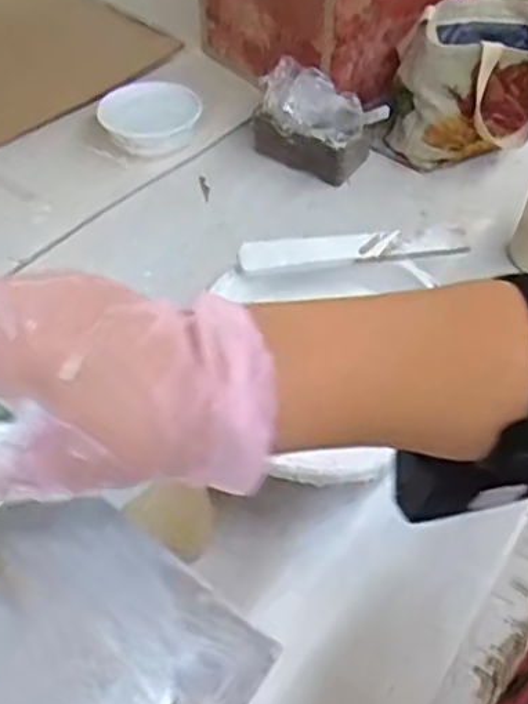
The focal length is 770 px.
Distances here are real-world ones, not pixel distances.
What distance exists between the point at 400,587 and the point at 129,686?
350 millimetres

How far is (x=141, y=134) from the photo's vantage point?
83.8cm

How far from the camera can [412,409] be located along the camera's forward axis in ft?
0.932

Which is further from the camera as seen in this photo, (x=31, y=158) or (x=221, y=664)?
(x=31, y=158)

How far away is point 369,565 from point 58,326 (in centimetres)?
40.9

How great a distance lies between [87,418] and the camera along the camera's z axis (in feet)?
0.791

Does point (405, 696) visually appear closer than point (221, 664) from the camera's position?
No

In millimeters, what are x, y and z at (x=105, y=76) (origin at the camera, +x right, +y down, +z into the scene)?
(-198, -345, 937)

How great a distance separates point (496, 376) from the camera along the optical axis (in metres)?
0.281

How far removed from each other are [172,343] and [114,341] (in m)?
0.021

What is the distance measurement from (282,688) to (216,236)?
0.423 m

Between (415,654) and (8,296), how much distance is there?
43.1 cm

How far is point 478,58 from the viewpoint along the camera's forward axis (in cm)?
75.6

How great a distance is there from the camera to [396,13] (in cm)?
83.3

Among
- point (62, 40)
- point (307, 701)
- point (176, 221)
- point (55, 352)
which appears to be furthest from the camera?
point (62, 40)

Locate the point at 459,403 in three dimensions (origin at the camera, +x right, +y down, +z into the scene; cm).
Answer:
(7.2, 1.8, 28.2)

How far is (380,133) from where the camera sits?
2.903 feet

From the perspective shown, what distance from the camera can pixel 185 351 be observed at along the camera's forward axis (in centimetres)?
25.8

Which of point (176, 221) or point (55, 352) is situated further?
point (176, 221)

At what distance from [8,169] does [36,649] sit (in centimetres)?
71.6

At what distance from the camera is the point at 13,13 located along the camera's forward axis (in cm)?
105.6

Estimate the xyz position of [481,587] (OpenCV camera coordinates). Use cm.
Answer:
(16.1, 16.9, 58.8)

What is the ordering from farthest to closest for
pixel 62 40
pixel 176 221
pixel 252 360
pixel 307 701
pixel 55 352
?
1. pixel 62 40
2. pixel 176 221
3. pixel 307 701
4. pixel 252 360
5. pixel 55 352
